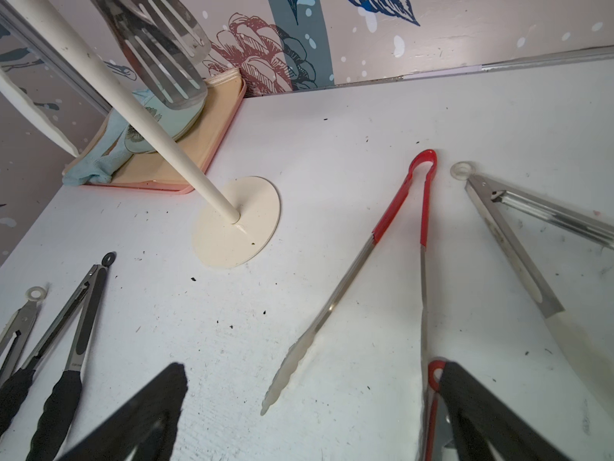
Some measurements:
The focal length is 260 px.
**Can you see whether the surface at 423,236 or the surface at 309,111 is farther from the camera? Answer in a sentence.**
It would be the surface at 309,111.

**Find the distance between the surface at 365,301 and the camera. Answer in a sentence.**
The camera is 26.6 cm from the surface at 365,301.

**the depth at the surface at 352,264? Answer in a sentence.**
It's 27.8 cm away.

